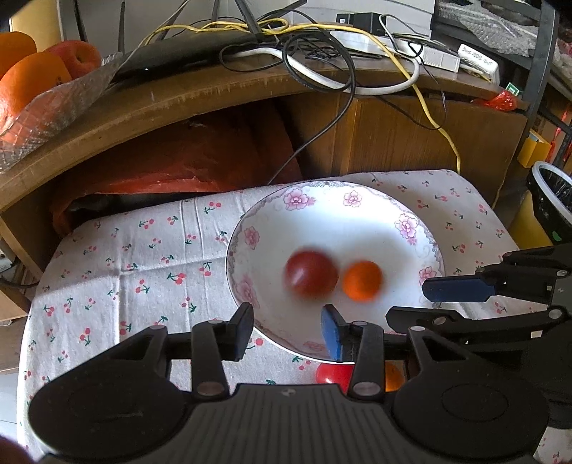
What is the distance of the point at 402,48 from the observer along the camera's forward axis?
33.5 centimetres

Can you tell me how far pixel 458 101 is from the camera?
0.912ft

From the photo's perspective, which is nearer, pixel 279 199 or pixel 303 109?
pixel 279 199

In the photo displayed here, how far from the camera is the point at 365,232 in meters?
0.254

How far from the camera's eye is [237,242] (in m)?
0.221

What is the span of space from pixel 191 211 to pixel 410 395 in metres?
0.267

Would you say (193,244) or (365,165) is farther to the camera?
(365,165)

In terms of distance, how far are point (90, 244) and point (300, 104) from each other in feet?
1.194

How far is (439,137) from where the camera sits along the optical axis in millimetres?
302

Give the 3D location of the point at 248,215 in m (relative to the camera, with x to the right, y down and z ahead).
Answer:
(-0.035, -0.029, 0.238)

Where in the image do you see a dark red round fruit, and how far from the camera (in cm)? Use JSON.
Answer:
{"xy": [311, 273], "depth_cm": 20.7}

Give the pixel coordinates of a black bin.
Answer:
[551,196]

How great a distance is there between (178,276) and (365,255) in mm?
173

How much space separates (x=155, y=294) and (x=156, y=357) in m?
0.165

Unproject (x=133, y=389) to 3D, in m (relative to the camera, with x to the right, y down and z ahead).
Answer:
(-0.038, 0.035, 0.051)

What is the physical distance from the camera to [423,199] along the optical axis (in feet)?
0.955

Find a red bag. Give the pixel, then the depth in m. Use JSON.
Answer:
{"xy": [186, 161], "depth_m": 0.276}

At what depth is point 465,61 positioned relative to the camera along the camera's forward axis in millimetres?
367

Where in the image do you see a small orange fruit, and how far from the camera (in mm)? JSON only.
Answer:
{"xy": [362, 280], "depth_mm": 198}

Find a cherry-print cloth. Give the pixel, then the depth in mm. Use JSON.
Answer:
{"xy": [143, 271], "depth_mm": 231}

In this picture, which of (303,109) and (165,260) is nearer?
(165,260)

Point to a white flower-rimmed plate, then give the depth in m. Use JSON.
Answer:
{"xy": [336, 195], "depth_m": 0.267}

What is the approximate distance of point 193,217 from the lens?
26.9 cm
